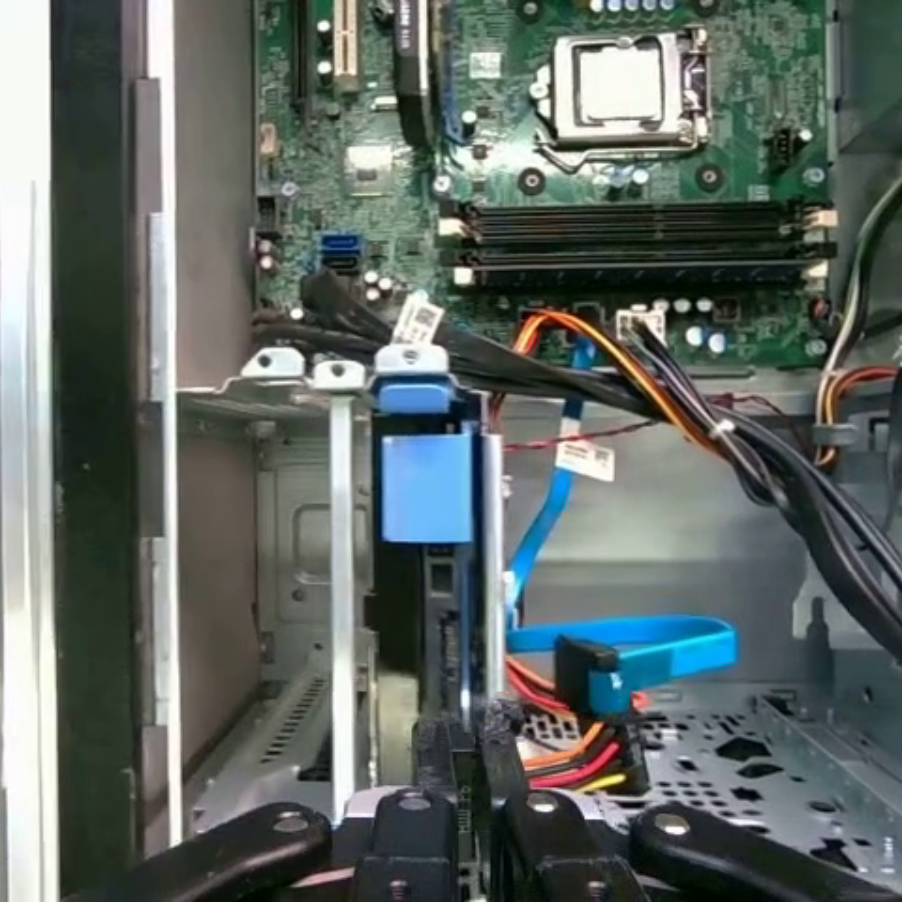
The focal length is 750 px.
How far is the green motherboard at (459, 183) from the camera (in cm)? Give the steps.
Actual size: about 24.0 cm
Opposite edges: (262, 183), (827, 183)
Apparent size = 827 - 262 = 565 px
Distance = focal length * actual size / apparent size = 750 * 24.0 / 565 = 31.9 cm
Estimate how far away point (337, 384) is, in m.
0.18
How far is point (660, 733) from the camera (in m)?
0.30
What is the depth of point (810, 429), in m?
0.32
